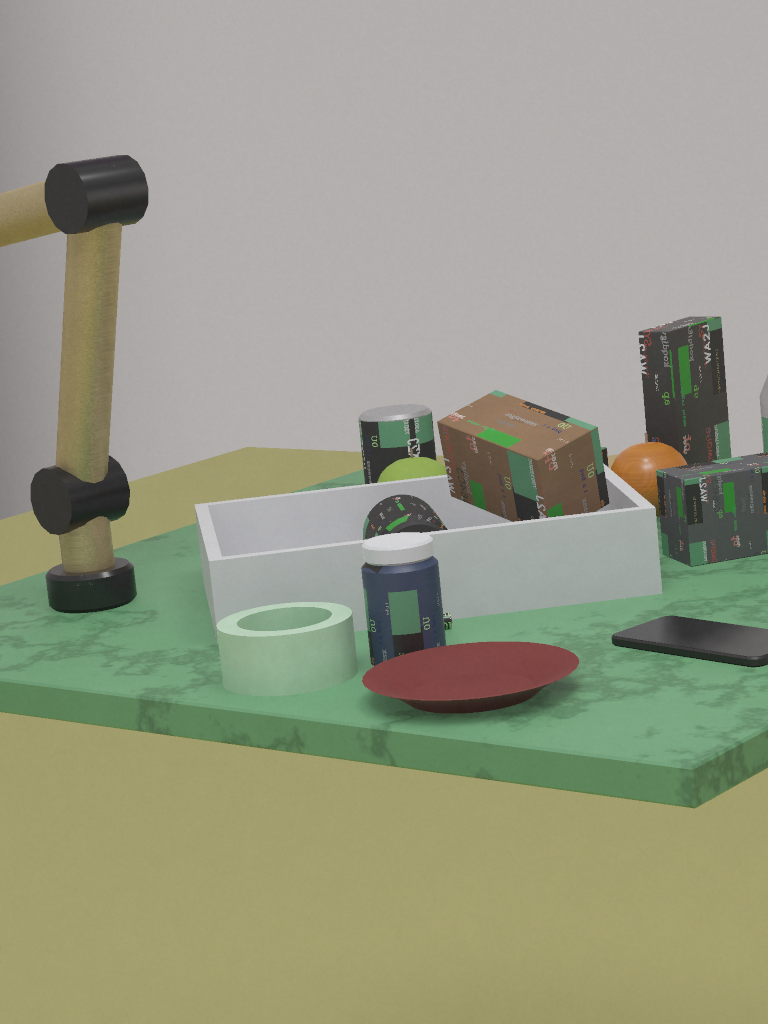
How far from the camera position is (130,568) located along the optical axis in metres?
2.43

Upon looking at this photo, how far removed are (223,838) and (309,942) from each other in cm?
58.9

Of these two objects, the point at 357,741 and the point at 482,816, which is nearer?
the point at 357,741

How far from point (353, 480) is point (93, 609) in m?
0.57

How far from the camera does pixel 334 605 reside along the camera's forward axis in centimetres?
213.4

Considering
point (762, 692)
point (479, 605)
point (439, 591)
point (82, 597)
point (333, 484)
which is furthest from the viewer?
point (333, 484)

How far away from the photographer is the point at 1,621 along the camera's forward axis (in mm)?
2410

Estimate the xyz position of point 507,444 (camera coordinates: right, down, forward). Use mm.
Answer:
(106, -58, 2285)

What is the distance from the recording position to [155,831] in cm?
481.2

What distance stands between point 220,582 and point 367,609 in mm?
179

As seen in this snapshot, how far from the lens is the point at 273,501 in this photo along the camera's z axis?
8.096 feet

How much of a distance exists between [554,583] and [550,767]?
416mm

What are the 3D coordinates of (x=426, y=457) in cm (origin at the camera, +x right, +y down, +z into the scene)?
(4.2, -5.3, 261.0)

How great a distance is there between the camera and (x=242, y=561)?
222.1 centimetres

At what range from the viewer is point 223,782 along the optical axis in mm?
5070

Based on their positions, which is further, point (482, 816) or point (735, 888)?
point (482, 816)

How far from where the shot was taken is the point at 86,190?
227.3cm

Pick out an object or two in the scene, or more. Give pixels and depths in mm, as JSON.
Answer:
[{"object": "jar", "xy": [402, 595], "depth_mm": 2071}, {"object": "plate", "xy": [471, 675], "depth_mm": 2051}]
